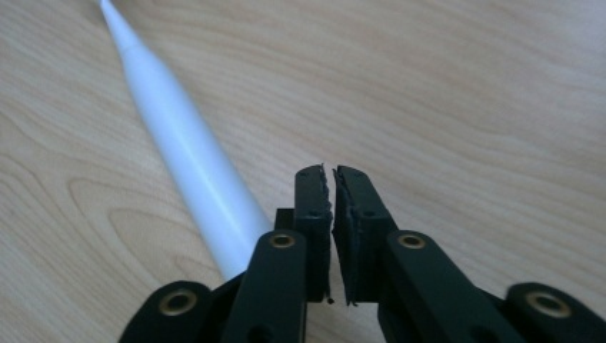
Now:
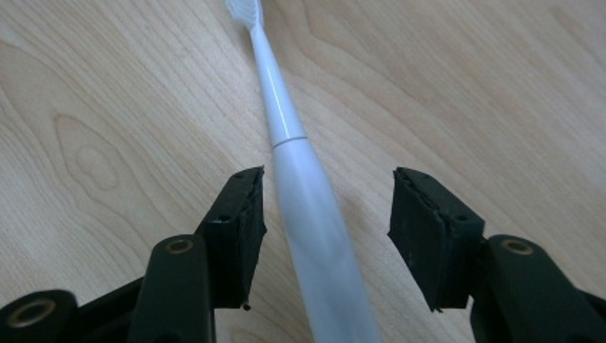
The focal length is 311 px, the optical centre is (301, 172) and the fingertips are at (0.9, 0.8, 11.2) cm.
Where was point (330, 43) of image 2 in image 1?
[171, 7]
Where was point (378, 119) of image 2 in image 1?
[215, 39]
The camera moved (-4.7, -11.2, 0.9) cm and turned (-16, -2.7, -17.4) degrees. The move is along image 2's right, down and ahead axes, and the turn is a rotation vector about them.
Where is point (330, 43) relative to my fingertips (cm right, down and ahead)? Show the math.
In image 1: (171, 7)
Lens distortion: small
Without the rotation = (171, 7) rotated by (16, 2.7, 17.4) degrees = (241, -163)
Disparity in y = -163 - 43 = -206 px
Pixels from centre = -163 - 172 = -335 px
Depth = (focal length * move down - pixels from centre * move ahead) / disparity = (311 * (-11.2) - (-335) * 0.9) / (-206) = (-3483.2 - (-301.5)) / (-206) = -3181.7 / (-206) = 15.4 cm
Right of the camera = (x - centre x) * depth / focal length = (330 - 301) * 15.4 / 311 = 1.4 cm
Down from the camera = (y - centre y) * depth / focal length = (43 - 172) * 15.4 / 311 = -6.4 cm
From the fingertips = (right, down, depth) - fingertips = (1.4, -6.4, 15.4) - (0.9, 0.8, 11.2) = (0.5, -7.2, 4.2) cm
Is that point where the fingertips would close? no
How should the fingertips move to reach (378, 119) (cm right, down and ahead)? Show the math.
In image 1: (215, 39)
Lens distortion: small
Without the rotation = (215, 39) rotated by (16, 2.7, 17.4) degrees = (282, -101)
Disparity in y = -101 - 119 = -220 px
Pixels from centre = -101 - 172 = -273 px
Depth = (focal length * move down - pixels from centre * move ahead) / disparity = (311 * (-11.2) - (-273) * 0.9) / (-220) = (-3483.2 - (-245.7)) / (-220) = -3237.5 / (-220) = 14.7 cm
Right of the camera = (x - centre x) * depth / focal length = (378 - 301) * 14.7 / 311 = 3.6 cm
Down from the camera = (y - centre y) * depth / focal length = (119 - 172) * 14.7 / 311 = -2.5 cm
From the fingertips = (right, down, depth) - fingertips = (3.6, -2.5, 14.7) - (0.9, 0.8, 11.2) = (2.7, -3.3, 3.5) cm
Is that point where the fingertips would close? no
